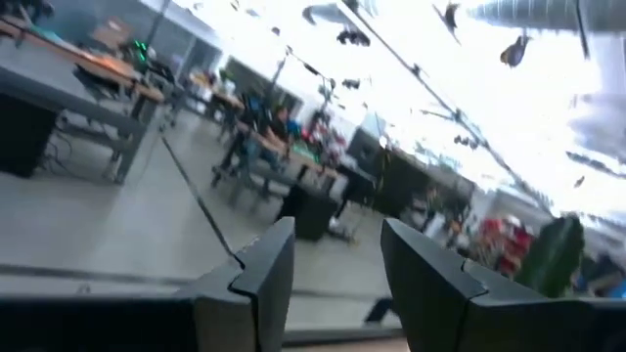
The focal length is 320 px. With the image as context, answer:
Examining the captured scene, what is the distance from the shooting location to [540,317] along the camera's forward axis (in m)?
0.04

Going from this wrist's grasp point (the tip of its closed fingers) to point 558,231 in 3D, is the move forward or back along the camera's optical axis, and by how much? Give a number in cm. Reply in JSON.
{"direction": "forward", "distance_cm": 38.7}

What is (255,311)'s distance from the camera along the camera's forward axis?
0.06 m

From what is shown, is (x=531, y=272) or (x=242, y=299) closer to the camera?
(x=242, y=299)

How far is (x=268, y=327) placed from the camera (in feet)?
0.23

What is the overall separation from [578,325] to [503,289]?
0.02 meters

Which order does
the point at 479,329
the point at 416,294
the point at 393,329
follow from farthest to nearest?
the point at 393,329
the point at 416,294
the point at 479,329

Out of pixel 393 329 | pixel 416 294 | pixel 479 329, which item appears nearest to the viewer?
pixel 479 329

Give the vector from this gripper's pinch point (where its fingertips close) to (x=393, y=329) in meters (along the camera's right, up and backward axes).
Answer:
(0.104, -0.201, -0.353)

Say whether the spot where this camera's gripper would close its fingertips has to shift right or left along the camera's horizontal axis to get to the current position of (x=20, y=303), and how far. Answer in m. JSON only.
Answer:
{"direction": "left", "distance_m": 0.042}

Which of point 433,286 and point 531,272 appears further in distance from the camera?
point 531,272

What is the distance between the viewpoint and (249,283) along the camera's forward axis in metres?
0.06

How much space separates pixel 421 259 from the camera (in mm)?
77

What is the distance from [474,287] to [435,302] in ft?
0.04

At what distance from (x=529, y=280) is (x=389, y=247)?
21.22 inches

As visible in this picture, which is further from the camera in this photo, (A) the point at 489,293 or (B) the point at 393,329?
(B) the point at 393,329

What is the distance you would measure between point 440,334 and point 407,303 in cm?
1.7

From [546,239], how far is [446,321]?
0.56 metres

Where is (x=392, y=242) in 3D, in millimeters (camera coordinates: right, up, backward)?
(23, -19, -95)

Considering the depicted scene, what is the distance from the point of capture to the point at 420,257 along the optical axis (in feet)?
0.25

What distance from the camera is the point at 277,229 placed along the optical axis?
0.304 feet

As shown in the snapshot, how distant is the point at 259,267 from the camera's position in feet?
0.23

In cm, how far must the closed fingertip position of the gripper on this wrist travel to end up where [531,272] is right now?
54.1

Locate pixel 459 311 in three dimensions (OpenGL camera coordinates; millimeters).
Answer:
(28, -26, -62)

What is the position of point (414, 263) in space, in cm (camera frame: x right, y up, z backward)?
(2.5, -2.2, -8.1)

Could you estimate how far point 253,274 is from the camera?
6.6cm

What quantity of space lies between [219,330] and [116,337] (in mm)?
11
